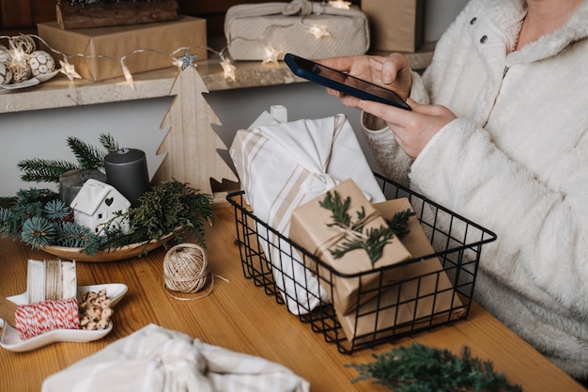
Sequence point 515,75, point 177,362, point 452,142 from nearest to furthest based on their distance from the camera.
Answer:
point 177,362 < point 452,142 < point 515,75

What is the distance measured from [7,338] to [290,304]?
1.35 ft

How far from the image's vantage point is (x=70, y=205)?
1.09m

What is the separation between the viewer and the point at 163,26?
4.99 ft

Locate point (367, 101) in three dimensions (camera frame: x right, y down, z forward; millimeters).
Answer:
(127, -161, 1040)

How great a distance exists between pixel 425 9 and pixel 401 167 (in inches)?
30.3

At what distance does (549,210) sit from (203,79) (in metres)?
0.89

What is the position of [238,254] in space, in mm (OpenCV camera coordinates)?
(-106, 110, 1144)

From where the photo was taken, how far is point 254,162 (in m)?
1.01

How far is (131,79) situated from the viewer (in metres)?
1.46

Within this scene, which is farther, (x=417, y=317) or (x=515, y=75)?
(x=515, y=75)

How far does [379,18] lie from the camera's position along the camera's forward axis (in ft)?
5.83

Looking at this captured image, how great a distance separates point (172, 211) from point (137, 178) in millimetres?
97

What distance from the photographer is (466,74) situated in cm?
135

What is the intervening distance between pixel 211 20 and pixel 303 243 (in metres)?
1.21

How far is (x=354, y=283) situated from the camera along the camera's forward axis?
755 mm

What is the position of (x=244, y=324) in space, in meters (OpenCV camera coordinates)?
(-0.08, 0.20, 0.92)

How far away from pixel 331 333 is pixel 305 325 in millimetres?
41

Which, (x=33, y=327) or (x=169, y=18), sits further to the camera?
(x=169, y=18)

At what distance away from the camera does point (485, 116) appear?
125 centimetres

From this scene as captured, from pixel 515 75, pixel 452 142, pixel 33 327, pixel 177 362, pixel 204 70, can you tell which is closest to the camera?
pixel 177 362

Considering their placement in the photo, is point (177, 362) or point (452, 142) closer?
point (177, 362)

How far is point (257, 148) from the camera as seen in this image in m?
1.03
